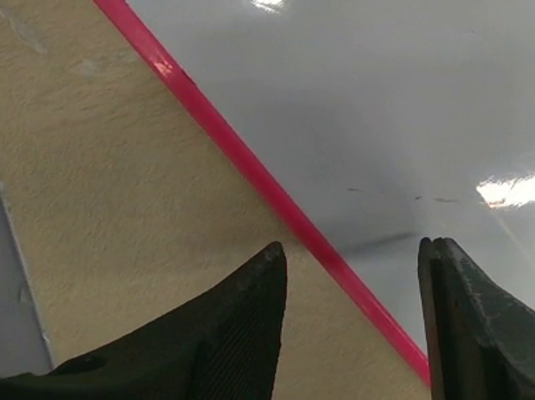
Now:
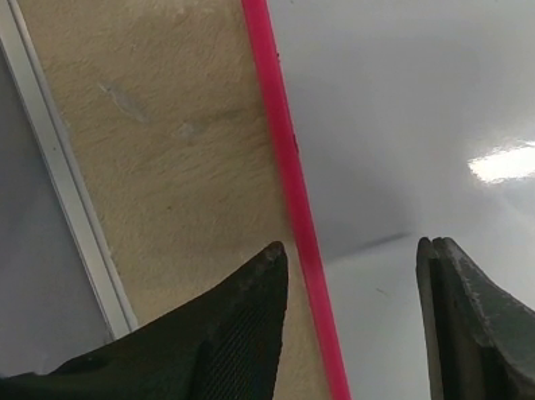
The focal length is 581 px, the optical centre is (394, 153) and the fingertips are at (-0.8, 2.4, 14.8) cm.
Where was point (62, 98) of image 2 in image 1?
out of view
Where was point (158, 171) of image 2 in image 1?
[55, 107]
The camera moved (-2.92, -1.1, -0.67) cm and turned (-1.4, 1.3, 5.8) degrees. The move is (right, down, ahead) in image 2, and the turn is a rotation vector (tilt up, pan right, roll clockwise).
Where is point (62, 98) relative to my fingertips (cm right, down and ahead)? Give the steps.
Same point in image 1: out of view, so can't triangulate
Depth ≈ 14.1 cm
Right of the camera = (x - centre x) * depth / focal length = (62 - 394) * 14.1 / 581 = -8.1 cm
Down from the camera = (y - centre y) * depth / focal length = (98 - 153) * 14.1 / 581 = -1.3 cm
From the fingertips = (right, down, depth) - fingertips = (-8.1, -1.3, 14.1) - (-0.8, 2.4, 14.8) = (-7.3, -3.7, -0.7) cm
Between the fingers? no
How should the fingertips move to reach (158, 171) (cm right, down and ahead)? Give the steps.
Same point in image 1: (55, 107)
Lens distortion: small
Corrected for the turn = (55, 107) rotated by (1.4, -1.3, -5.8) degrees = (33, 128)
Disparity in x = 33 - 158 = -125 px
Pixels from centre = 33 - 394 = -361 px
Depth = (focal length * move right - pixels from centre * move ahead) / disparity = (581 * (-2.92) - (-361) * (-0.67)) / (-125) = (-1696.52 - 241.87) / (-125) = -1938.39 / (-125) = 15.5 cm
Right of the camera = (x - centre x) * depth / focal length = (158 - 394) * 15.5 / 581 = -6.3 cm
Down from the camera = (y - centre y) * depth / focal length = (171 - 153) * 15.5 / 581 = 0.5 cm
From the fingertips = (right, down, depth) - fingertips = (-6.3, 0.5, 15.5) - (-0.8, 2.4, 14.8) = (-5.5, -1.9, 0.7) cm
Between the fingers? no
